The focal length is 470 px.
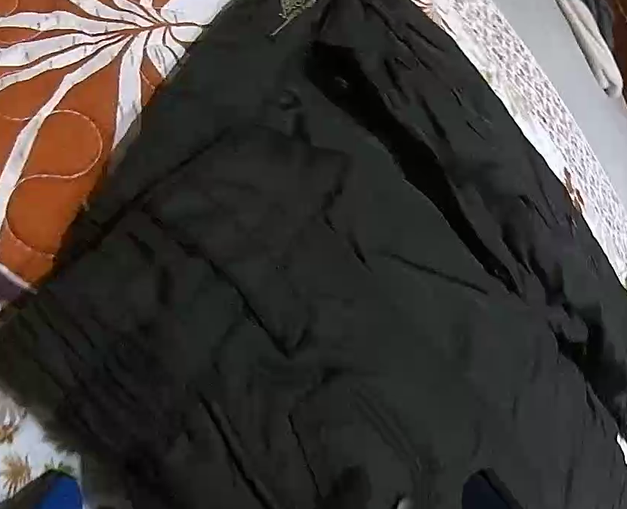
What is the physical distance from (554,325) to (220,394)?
25.0 centimetres

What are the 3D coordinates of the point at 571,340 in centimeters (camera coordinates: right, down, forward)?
(18.4, 5.2, 29.1)

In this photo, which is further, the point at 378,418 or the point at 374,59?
the point at 374,59

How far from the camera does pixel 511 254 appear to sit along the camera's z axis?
260 millimetres

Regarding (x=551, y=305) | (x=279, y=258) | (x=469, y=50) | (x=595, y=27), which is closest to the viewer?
(x=279, y=258)

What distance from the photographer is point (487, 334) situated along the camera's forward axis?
0.695 feet

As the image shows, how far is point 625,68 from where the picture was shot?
1474 mm

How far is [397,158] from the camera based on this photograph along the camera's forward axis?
0.717 ft

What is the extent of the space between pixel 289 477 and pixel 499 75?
46.9 cm

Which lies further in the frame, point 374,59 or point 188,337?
point 374,59

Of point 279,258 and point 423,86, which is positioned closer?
point 279,258

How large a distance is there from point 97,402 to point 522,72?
59.6cm

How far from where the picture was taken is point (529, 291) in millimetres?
264

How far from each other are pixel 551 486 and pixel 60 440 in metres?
0.271

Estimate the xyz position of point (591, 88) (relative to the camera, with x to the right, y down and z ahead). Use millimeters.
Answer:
(641, -418, 903)

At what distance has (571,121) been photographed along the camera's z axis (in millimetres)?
619

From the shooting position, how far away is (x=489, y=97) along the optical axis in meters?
0.338

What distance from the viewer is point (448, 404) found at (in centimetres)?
17.5

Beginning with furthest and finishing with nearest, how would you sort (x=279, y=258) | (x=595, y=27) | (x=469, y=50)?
(x=595, y=27) > (x=469, y=50) > (x=279, y=258)

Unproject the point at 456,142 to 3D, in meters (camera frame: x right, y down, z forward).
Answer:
(0.079, -0.064, 0.247)

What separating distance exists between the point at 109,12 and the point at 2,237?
0.091m

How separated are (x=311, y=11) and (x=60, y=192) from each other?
0.522 feet

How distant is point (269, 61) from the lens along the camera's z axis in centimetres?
17.4
